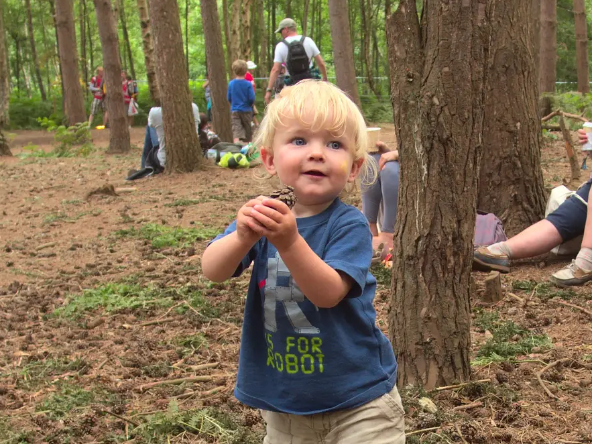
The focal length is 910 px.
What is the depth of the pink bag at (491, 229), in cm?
655.5
